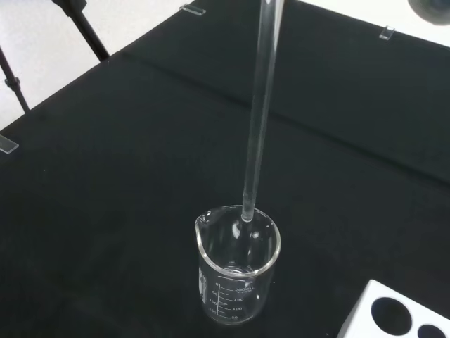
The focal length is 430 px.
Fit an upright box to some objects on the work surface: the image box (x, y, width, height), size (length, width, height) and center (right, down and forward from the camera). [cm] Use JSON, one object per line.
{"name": "glass beaker", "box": [195, 206, 86, 119], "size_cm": [6.6, 6.6, 9.6], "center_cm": [0.8, 9.0, 38.4]}

